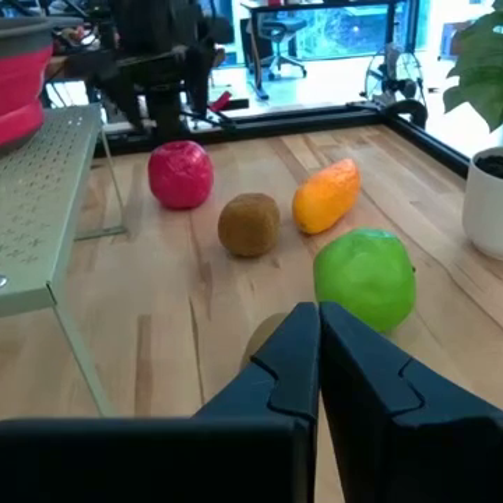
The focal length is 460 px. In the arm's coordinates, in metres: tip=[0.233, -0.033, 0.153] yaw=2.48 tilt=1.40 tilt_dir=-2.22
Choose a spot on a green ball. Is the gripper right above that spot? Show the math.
Green ball: at (363, 273)
Spot straight below the gripper: below the image
Error right in the image: about 0.036 m
Error up in the image: about 0.173 m
Image right, in the arm's axes = (cos(yaw), sin(yaw)) = (cos(2.48), sin(2.48)) = (-0.789, 0.614)
Image up, in the arm's axes = (-sin(yaw), cos(yaw)) = (-0.614, -0.789)
Move = error right * image right + error up * image up = 0.036 * (-0.789, 0.614) + 0.173 * (-0.614, -0.789) = (-0.135, -0.114) m
New position = tip + move = (0.233, -0.033) + (-0.135, -0.114) = (0.098, -0.147) m
Length of the move = sqrt((-0.135)^2 + (-0.114)^2) = 0.177 m
Lined up (within 0.02 m)? 0.177 >= 0.02, so no
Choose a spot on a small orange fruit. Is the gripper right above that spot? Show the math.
Small orange fruit: at (327, 194)
Spot straight below the gripper: below the image
Error right in the image: about 0.026 m
Error up in the image: about 0.345 m
Image right, in the arm's axes = (cos(yaw), sin(yaw)) = (cos(2.48), sin(2.48)) = (-0.789, 0.614)
Image up, in the arm's axes = (-sin(yaw), cos(yaw)) = (-0.614, -0.789)
Move = error right * image right + error up * image up = 0.026 * (-0.789, 0.614) + 0.345 * (-0.614, -0.789) = (-0.232, -0.256) m
New position = tip + move = (0.233, -0.033) + (-0.232, -0.256) = (0.001, -0.289) m
Length of the move = sqrt((-0.232)^2 + (-0.256)^2) = 0.345 m
Lined up (within 0.02 m)? 0.345 >= 0.02, so no
